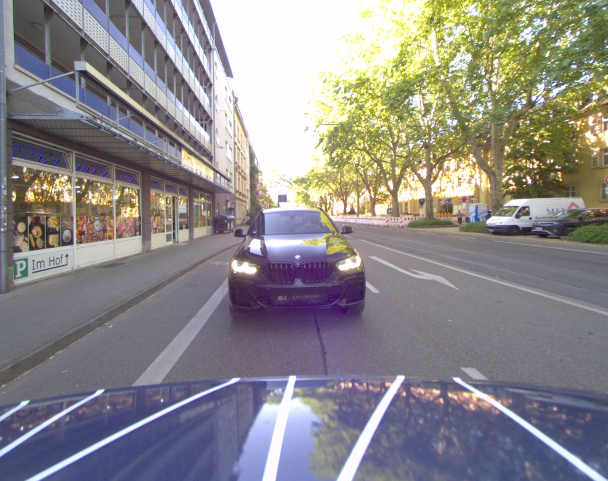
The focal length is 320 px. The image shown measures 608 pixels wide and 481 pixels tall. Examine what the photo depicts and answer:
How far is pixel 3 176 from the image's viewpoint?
18.1 ft

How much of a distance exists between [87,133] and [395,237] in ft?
59.3

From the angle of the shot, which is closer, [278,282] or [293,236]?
[278,282]

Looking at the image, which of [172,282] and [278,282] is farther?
[172,282]

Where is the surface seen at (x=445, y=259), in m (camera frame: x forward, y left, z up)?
(11.13, -4.79, -0.62)

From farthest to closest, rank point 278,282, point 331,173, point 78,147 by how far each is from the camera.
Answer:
point 331,173 > point 78,147 > point 278,282

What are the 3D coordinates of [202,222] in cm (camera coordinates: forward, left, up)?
(2110, 679, 123)

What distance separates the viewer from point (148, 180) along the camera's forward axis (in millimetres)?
11845

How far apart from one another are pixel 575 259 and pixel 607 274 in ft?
9.57

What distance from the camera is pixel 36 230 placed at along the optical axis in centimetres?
648

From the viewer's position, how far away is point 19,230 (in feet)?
20.0

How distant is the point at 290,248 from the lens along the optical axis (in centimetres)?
513

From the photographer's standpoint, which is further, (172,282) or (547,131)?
(547,131)

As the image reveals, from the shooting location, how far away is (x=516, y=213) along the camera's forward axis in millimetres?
20608

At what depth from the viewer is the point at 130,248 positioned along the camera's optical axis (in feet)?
35.3

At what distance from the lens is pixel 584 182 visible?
98.2 feet

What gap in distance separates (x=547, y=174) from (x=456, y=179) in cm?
2056

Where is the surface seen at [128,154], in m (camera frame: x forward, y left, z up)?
(8.27, 4.74, 2.30)

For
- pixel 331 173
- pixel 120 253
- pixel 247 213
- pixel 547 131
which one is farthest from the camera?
pixel 331 173

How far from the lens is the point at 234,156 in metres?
35.6

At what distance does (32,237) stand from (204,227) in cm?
1510

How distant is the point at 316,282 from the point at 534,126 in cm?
3567

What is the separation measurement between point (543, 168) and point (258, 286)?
1390 inches
